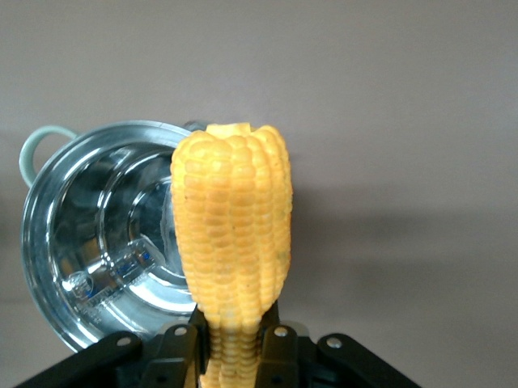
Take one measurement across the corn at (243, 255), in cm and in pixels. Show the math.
True size ≈ 4.4 cm
Endpoints: (181, 257), (290, 254)
Apparent size = √((290 − 181)² + (257 − 254)²) = 109 px
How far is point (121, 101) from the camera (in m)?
0.399
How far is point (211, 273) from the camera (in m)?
0.122
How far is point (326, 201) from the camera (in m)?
0.379
